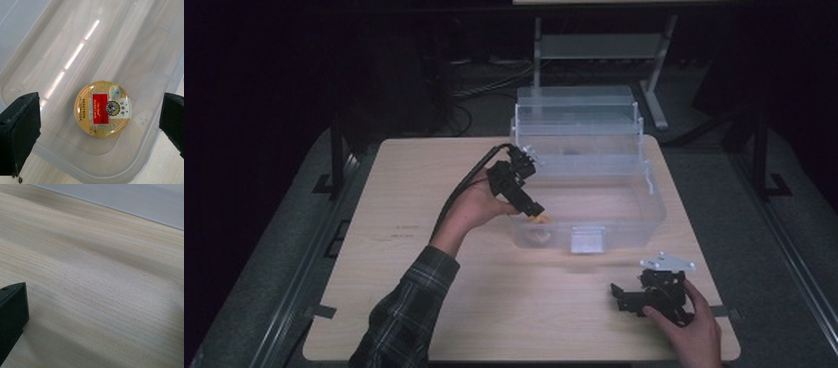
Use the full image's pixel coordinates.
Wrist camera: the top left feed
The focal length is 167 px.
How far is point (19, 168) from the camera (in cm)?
7.1
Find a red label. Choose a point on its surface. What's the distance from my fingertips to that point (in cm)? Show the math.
Where the fingertips would meet: pixel (100, 103), depth ≈ 11.4 cm
Red label: pixel (102, 108), depth ≈ 20.1 cm
Ahead = object depth - fingertip depth = 20.1 - 11.4 = 8.7 cm
Right of the fingertips ≈ 1.0 cm
Down from the fingertips ≈ 1.2 cm
Straight-line distance = sqrt(ahead^2 + right^2 + down^2) = sqrt(8.7^2 + 1.0^2 + 1.2^2) = 8.8 cm
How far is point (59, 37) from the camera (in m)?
0.25
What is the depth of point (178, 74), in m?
0.14
